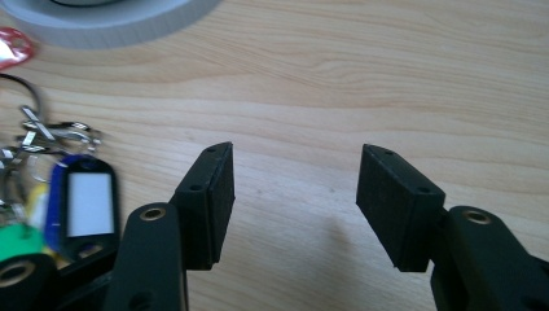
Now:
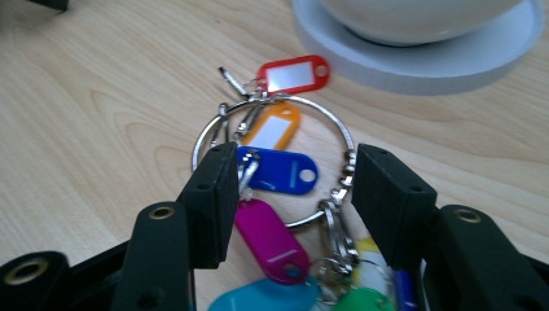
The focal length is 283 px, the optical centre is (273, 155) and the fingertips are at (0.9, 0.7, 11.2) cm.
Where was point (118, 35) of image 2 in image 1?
out of view
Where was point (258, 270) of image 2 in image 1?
out of view
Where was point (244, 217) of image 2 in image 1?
out of view
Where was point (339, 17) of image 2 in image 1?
out of view
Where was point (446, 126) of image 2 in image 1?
[148, 65]
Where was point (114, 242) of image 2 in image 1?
out of view
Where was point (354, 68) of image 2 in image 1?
[51, 32]
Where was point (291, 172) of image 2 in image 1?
out of view
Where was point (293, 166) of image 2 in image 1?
out of view
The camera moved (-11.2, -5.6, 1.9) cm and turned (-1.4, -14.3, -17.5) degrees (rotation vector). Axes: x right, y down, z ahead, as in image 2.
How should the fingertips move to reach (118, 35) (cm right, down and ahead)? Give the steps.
Match in image 1: out of view, so can't triangulate
Estimated depth: about 22.5 cm
Right of the camera: about -12.5 cm
Down from the camera: about -9.6 cm
Offset = (right, down, depth) - fingertips = (-12.5, -9.6, 22.5) - (0.9, 0.7, 11.2) = (-13.4, -10.3, 11.3) cm
Between the fingers? no
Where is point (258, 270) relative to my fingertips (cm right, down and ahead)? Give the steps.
Match in image 1: out of view, so can't triangulate
Estimated depth: about 13.0 cm
Right of the camera = (x - centre x) * depth / focal length = (258 - 273) * 13.0 / 283 = -0.7 cm
Down from the camera = (y - centre y) * depth / focal length = (270 - 155) * 13.0 / 283 = 5.3 cm
Offset = (right, down, depth) - fingertips = (-0.7, 5.3, 13.0) - (0.9, 0.7, 11.2) = (-1.6, 4.6, 1.8) cm
Between the fingers? no
